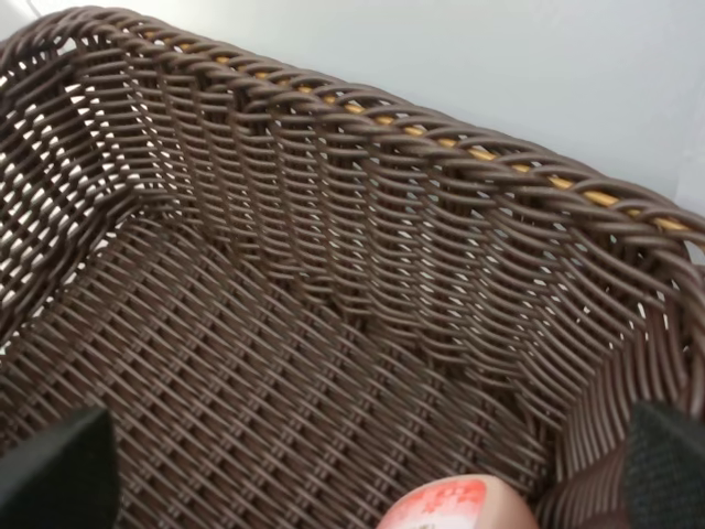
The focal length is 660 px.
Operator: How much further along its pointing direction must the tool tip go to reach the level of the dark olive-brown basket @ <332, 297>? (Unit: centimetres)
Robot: 15.1 centimetres
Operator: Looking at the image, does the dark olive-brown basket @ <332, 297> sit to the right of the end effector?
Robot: No
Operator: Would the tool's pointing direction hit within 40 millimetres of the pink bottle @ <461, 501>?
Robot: No
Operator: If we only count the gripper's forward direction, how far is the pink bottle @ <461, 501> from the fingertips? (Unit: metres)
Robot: 0.050 metres
